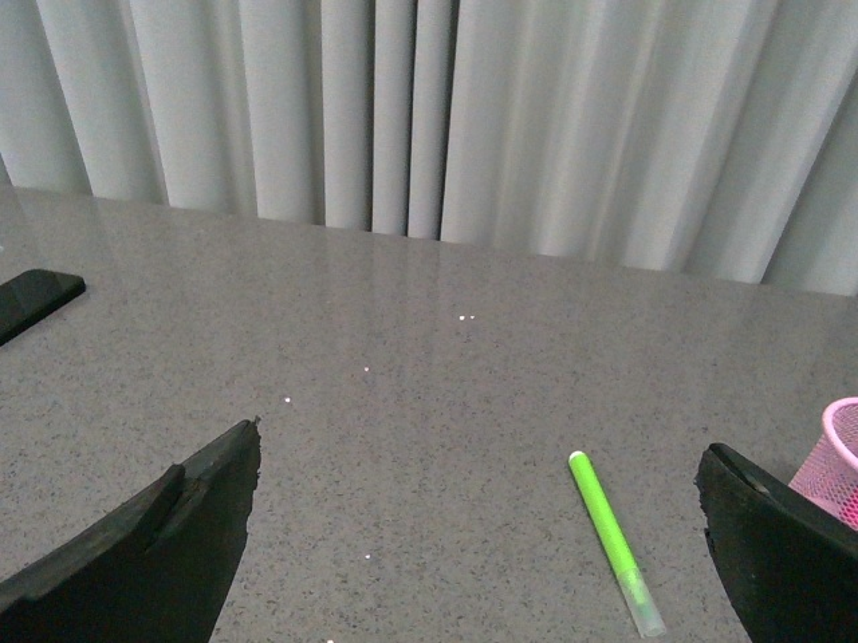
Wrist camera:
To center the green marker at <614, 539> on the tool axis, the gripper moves 106 millimeters right and 208 millimeters down.
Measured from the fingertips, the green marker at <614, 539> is 273 millimeters away.
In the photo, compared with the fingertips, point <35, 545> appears lower.
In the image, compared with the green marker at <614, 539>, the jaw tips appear higher.
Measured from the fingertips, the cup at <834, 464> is 320 millimeters away.
